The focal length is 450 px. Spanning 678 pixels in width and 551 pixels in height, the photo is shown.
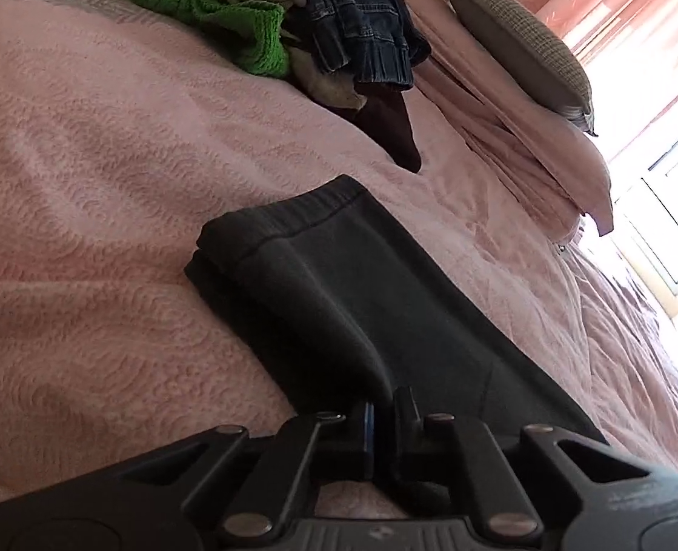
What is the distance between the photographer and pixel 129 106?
18.3 cm

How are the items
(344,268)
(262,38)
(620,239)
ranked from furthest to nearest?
(620,239) → (262,38) → (344,268)

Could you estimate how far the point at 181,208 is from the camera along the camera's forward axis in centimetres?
16.9

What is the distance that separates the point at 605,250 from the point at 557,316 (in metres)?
0.821

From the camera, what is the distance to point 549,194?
0.719 m

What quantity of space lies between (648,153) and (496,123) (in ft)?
6.687

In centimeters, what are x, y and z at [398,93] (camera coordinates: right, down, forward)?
(6.7, -21.6, 50.3)

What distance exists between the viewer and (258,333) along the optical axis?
5.58 inches

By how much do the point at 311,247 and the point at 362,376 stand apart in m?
0.070

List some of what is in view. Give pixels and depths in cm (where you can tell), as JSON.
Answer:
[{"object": "pink bedspread", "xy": [60, 192], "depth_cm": 13.2}, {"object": "dark pants", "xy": [357, 313]}, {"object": "grey pillow", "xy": [521, 46], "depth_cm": 72.5}]

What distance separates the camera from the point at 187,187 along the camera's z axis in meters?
0.180

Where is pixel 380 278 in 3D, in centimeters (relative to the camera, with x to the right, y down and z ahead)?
(1.9, 0.1, 20.9)

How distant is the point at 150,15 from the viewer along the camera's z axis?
0.268 meters

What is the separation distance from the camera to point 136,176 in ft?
0.534

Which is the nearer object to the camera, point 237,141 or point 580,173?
point 237,141

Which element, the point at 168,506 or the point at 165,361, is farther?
the point at 165,361

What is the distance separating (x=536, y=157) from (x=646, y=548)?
78.5 cm

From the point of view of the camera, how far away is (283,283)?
0.144 metres
